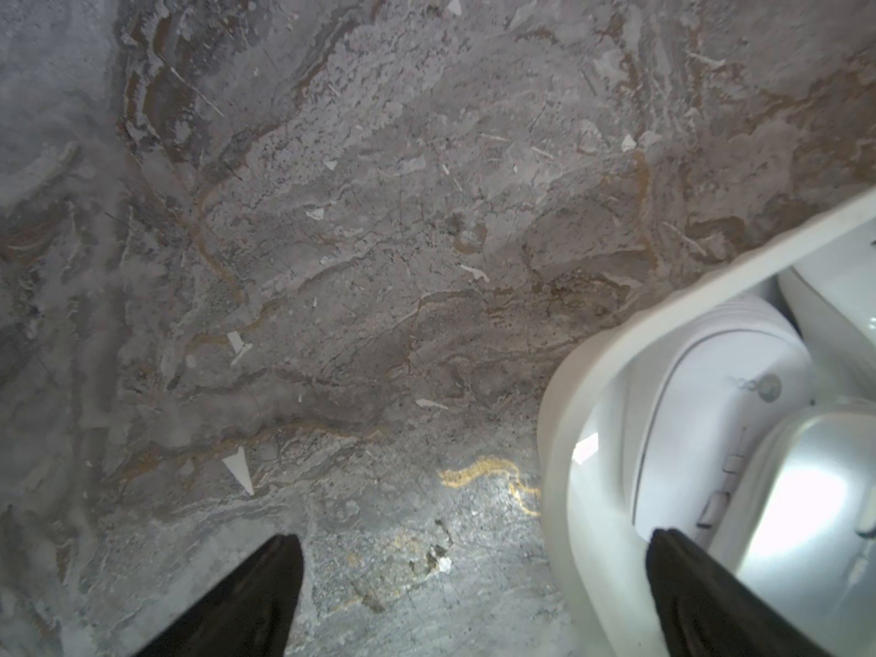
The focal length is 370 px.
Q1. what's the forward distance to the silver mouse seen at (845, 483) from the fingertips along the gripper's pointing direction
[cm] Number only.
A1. 1.7

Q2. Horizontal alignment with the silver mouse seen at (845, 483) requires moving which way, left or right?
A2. right

